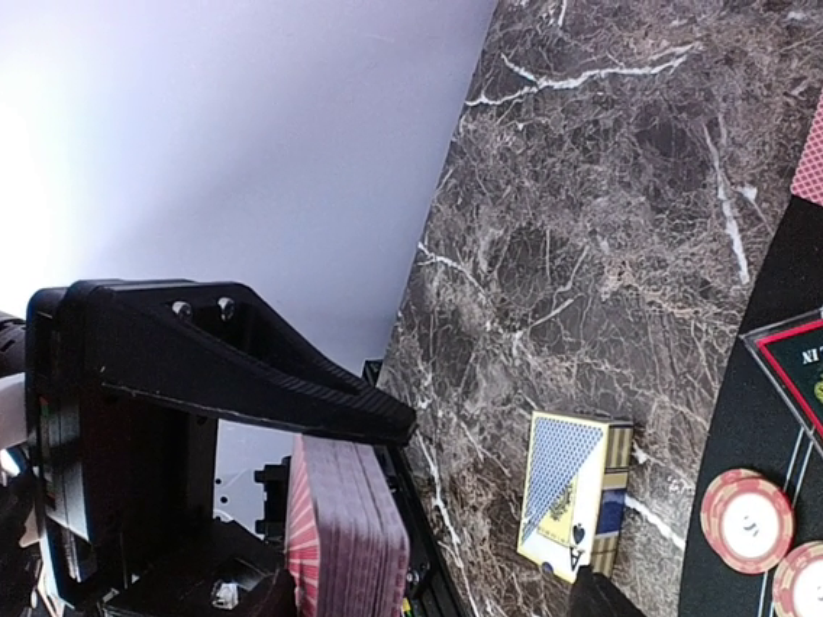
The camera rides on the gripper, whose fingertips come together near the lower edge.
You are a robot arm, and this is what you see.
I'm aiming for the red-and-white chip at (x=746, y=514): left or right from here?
Pretty sure it's right.

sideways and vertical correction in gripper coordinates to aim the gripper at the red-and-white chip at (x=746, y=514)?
Shift 0.127 metres right and 0.045 metres down.

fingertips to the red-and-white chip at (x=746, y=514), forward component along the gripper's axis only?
0.059 metres from the fingertips.

